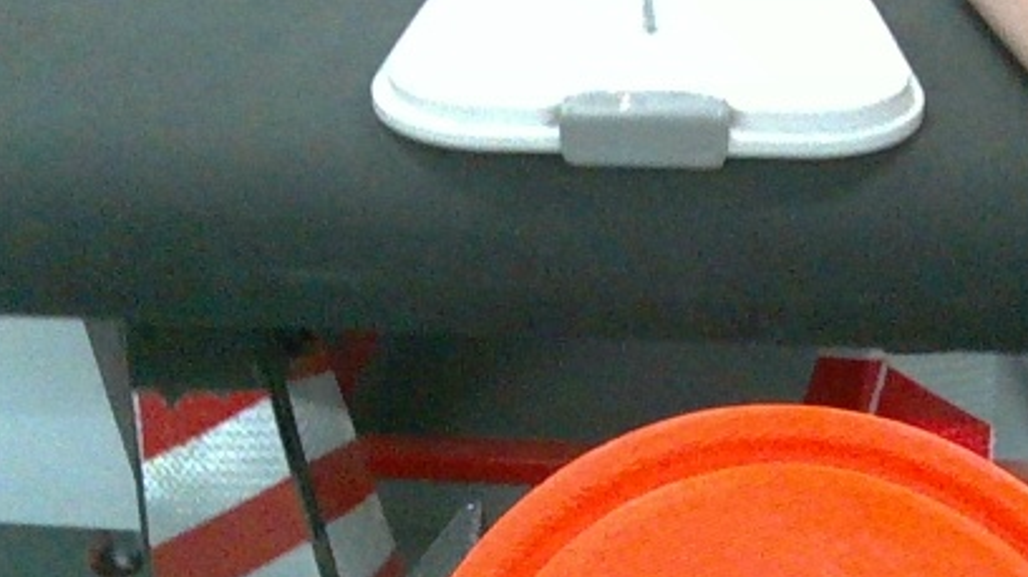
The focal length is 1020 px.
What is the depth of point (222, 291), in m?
0.42
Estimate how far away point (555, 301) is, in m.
0.41
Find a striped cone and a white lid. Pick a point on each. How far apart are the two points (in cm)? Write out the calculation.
Striped cone: at (250, 573), depth ≈ 81.3 cm
White lid: at (772, 34), depth ≈ 48.5 cm
Difference in the image plane ≈ 50.2 cm
Depth difference = 81.3 - 48.5 = 32.8 cm
Total distance = sqrt(difference in the image plane^2 + depth difference^2) = sqrt(50.2^2 + 32.8^2) = 60.0 cm
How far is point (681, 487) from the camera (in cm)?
6.7
